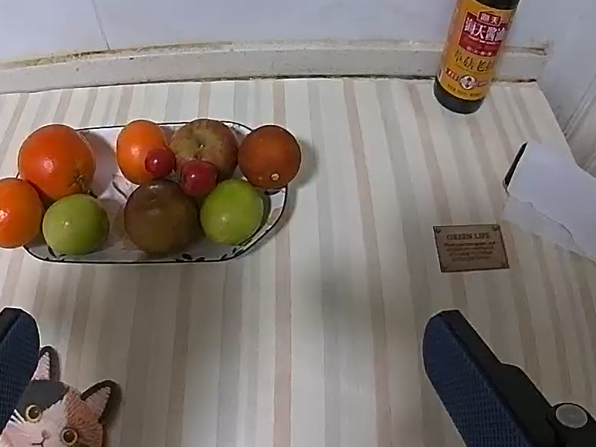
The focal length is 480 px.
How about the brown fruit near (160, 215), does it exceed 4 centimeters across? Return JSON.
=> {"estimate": true}
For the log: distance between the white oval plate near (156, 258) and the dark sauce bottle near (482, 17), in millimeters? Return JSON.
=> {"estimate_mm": 385}
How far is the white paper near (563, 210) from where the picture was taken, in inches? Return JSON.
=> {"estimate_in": 15.7}
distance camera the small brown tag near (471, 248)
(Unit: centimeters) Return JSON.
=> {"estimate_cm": 40.7}
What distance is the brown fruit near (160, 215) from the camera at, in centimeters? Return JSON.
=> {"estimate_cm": 38.6}
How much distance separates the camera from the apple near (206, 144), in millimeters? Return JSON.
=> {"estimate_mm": 416}
